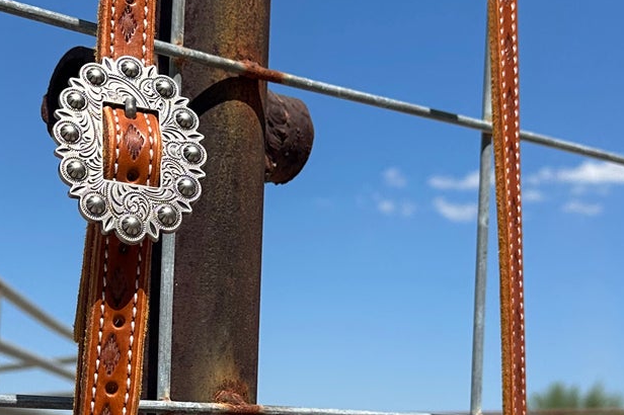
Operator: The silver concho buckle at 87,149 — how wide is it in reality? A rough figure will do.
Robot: Roughly 5 cm.
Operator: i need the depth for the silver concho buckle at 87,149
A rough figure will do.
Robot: Roughly 57 cm.
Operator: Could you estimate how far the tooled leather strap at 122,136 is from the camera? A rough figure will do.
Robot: Roughly 58 cm.
